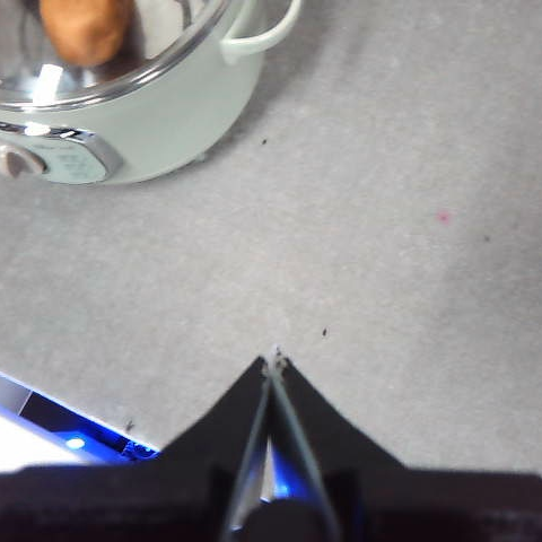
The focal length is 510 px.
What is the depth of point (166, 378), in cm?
39.4
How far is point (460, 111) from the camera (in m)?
0.43
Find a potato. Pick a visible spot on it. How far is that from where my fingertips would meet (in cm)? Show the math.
Where the fingertips would meet: pixel (276, 367), depth ≈ 13.4 cm
Potato: pixel (85, 28), depth ≈ 34.0 cm
Forward = object depth − fingertip depth = 34.0 − 13.4 = 20.6 cm
Right of the fingertips ≈ -12.7 cm
Down from the fingertips ≈ -18.6 cm
Total distance = √(forward² + right² + down²) = √(20.6² + (-12.7)² + (-18.6)²) = 30.5 cm
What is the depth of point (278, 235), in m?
0.41
